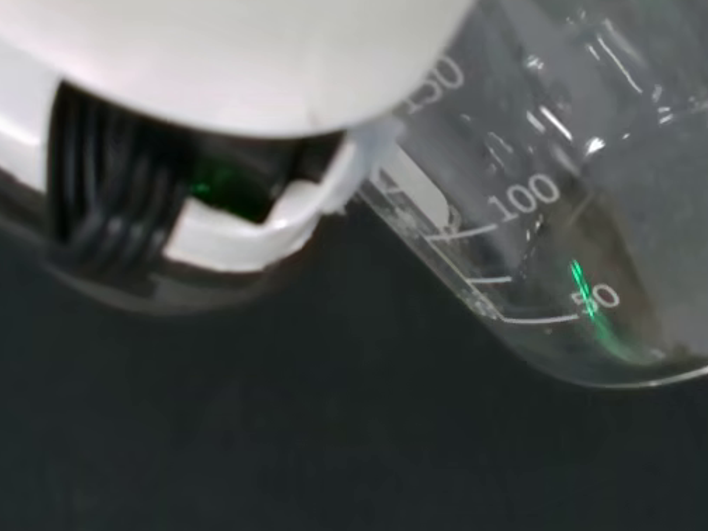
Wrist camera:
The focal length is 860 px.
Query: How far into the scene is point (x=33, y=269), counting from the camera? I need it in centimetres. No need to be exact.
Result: 28 centimetres from the camera.
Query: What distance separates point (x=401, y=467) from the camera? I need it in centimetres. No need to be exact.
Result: The camera is 28 centimetres from point (x=401, y=467).
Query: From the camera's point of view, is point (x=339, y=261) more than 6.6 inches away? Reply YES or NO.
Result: YES
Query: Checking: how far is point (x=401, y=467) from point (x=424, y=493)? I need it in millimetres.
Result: They're about 11 millimetres apart.
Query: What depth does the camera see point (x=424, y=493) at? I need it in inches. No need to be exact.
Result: Approximately 11 inches.
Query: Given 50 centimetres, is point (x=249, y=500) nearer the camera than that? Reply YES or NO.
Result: YES
